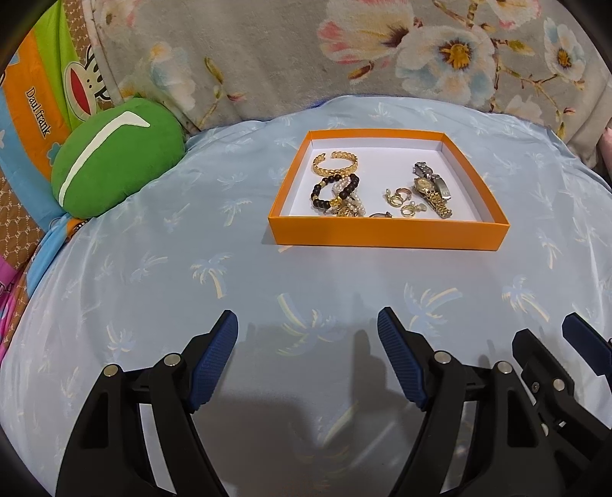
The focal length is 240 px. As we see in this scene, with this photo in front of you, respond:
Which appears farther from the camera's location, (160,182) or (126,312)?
(160,182)

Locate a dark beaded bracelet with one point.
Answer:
(335, 191)

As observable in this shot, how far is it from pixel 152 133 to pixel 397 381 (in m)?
0.567

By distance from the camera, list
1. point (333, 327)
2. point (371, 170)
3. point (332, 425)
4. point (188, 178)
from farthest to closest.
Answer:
point (188, 178) > point (371, 170) > point (333, 327) > point (332, 425)

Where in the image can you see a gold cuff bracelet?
(336, 163)

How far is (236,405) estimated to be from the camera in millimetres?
112

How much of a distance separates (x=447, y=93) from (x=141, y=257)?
577 millimetres

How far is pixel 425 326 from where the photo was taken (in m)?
0.131

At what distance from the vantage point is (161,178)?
1.208 ft

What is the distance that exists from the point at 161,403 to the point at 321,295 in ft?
0.415

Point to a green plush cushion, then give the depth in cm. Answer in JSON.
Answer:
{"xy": [115, 157], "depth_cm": 33.6}

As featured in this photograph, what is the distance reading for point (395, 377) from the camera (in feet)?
0.369

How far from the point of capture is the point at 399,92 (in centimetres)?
36.5

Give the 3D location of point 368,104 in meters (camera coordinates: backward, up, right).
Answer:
(-0.347, 0.251, 0.110)

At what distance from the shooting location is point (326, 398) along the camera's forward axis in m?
0.111

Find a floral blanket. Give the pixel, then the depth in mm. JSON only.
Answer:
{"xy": [344, 57], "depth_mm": 323}

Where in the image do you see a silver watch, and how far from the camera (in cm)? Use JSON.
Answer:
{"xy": [434, 178], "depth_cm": 22.2}

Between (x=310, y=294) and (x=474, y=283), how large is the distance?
0.127 m

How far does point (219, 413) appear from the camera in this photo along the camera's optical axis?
0.353 feet

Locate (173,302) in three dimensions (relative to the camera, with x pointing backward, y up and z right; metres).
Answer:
(-0.173, -0.046, -0.112)

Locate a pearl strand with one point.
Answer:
(354, 205)

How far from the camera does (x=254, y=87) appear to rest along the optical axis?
38.6cm
